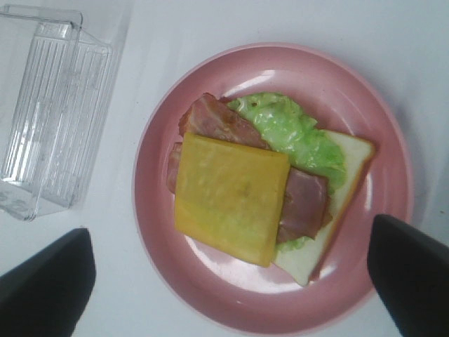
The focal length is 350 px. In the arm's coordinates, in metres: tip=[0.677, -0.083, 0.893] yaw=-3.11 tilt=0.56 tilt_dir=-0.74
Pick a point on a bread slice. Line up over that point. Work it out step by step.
Bread slice: pixel (298, 258)
Spot straight below the gripper: (299, 205)
Offset right in the image ≈ -0.002 m
Offset up in the image ≈ -0.038 m
Image right, in the arm's axes = (cos(yaw), sin(yaw)) = (cos(-3.11), sin(-3.11)) = (-1.000, -0.032)
Image up, in the arm's axes = (-sin(yaw), cos(yaw)) = (0.032, -1.000)
Move = offset right * image right + offset up * image up = -0.002 * (-1.000, -0.032) + (-0.038) * (0.032, -1.000) = (0.001, 0.038) m
New position = tip + move = (0.677, -0.083) + (0.001, 0.038) = (0.678, -0.045) m
Distance to move = sqrt(0.001^2 + 0.038^2) = 0.038 m
Lined up to begin with (within 0.02 m)? 0.038 >= 0.02, so no
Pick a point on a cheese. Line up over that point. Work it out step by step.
Cheese: pixel (229, 182)
Spot straight below the gripper: (299, 205)
Offset right in the image ≈ -0.052 m
Offset up in the image ≈ 0.014 m
Image right, in the arm's axes = (cos(yaw), sin(yaw)) = (cos(-3.11), sin(-3.11)) = (-1.000, -0.032)
Image up, in the arm's axes = (-sin(yaw), cos(yaw)) = (0.032, -1.000)
Move = offset right * image right + offset up * image up = -0.052 * (-1.000, -0.032) + 0.014 * (0.032, -1.000) = (0.052, -0.012) m
New position = tip + move = (0.677, -0.083) + (0.052, -0.012) = (0.729, -0.095) m
Distance to move = sqrt(0.052^2 + (-0.012)^2) = 0.053 m
Lined up to begin with (within 0.02 m)? 0.053 >= 0.02, so no
